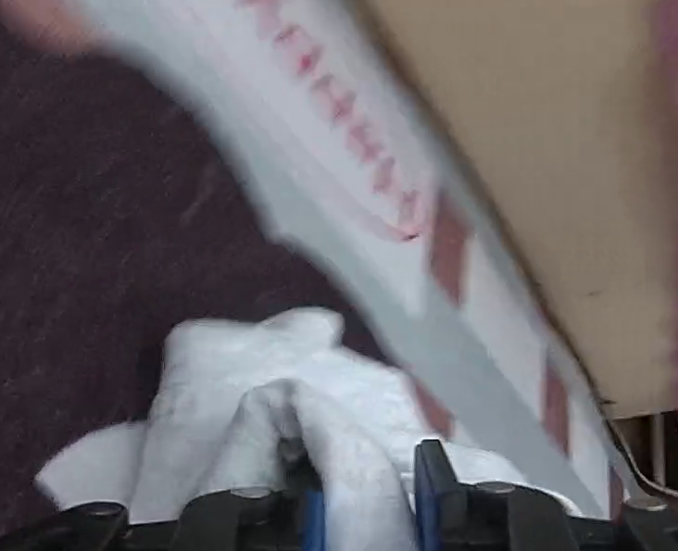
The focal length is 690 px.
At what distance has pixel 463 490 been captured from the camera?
0.11 meters

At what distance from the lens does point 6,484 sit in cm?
13.4

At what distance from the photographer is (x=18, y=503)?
13.6cm

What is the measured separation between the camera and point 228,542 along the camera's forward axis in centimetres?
8.6

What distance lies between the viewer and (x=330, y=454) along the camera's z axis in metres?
0.13

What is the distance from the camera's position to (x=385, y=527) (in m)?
0.13

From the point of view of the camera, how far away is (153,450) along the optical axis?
0.16 m

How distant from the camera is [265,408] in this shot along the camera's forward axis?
0.14 m

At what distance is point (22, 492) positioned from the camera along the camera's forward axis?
137mm
